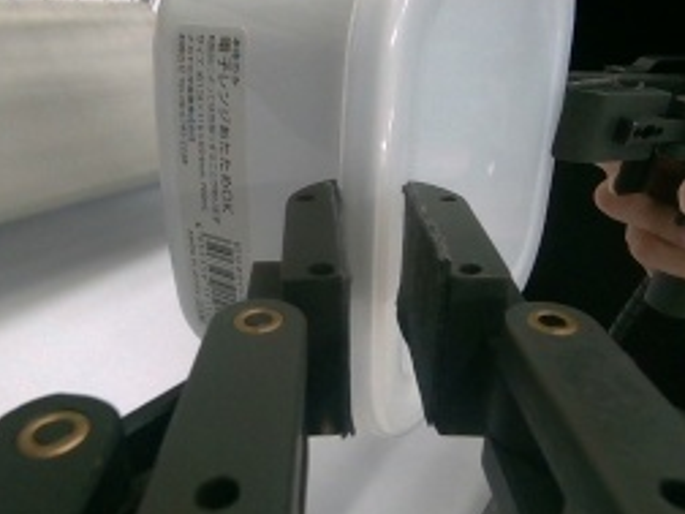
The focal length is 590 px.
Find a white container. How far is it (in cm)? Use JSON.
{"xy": [362, 39], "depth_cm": 11.9}
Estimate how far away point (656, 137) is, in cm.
19.3
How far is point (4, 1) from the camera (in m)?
0.381
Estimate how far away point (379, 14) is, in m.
0.117
